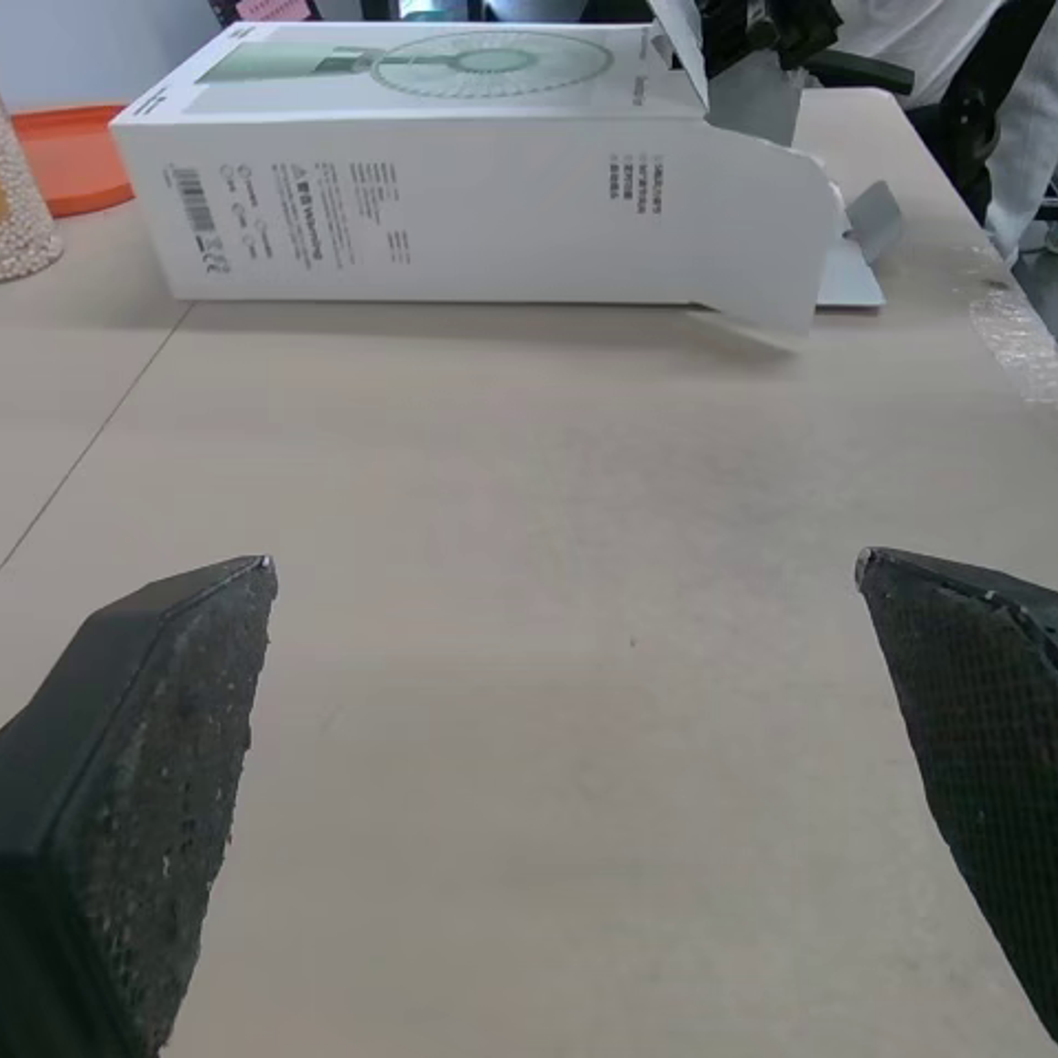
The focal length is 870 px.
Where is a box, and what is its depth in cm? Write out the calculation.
Position in the image: (419, 168)
Opposite edges: (112, 131), (828, 173)
Apparent span = sqrt((828 - 112)^2 + (173 - 131)^2) = 717 px
Physical span: about 30.9 cm
Depth = focal length * physical span / apparent span = 870 * 30.9 / 717 = 37.5 cm
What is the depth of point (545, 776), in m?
0.227
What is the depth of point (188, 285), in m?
0.434
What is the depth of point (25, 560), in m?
0.302
